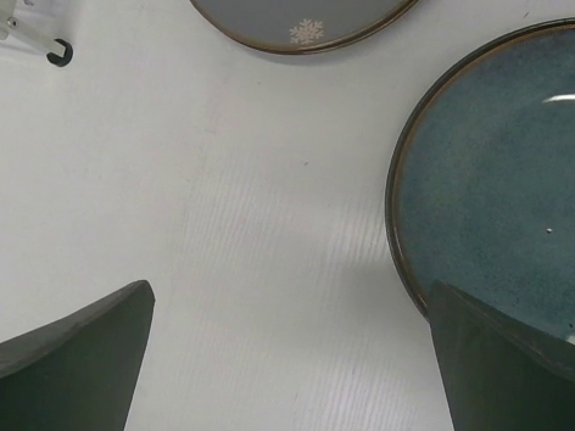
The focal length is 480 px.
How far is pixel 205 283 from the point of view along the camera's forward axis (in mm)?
378

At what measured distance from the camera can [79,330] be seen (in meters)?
0.101

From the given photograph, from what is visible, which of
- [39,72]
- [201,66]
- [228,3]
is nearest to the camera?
[228,3]

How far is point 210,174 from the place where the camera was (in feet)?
1.260

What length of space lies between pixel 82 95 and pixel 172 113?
9.4cm

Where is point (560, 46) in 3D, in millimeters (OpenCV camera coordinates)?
(165, -102, 289)

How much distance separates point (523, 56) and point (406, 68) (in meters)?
0.079

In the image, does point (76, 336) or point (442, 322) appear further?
point (442, 322)

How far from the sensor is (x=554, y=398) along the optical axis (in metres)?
0.076

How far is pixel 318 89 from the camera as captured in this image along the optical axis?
36.3cm

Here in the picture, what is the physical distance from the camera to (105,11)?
0.425 metres

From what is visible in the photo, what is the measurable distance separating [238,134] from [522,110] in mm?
203

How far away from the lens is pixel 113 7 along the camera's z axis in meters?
0.423

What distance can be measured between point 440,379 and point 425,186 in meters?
0.134

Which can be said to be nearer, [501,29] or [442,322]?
[442,322]

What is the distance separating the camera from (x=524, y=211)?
11.83 inches

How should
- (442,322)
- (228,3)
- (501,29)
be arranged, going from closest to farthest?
(442,322)
(501,29)
(228,3)

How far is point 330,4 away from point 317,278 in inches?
7.80

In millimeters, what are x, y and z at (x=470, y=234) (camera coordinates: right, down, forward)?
(119, 12, 307)

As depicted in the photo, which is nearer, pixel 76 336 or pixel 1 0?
pixel 76 336

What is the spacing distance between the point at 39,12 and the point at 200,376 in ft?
1.184

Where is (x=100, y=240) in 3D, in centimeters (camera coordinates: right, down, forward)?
(-16.1, 2.2, 40.9)

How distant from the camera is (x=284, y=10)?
354 millimetres
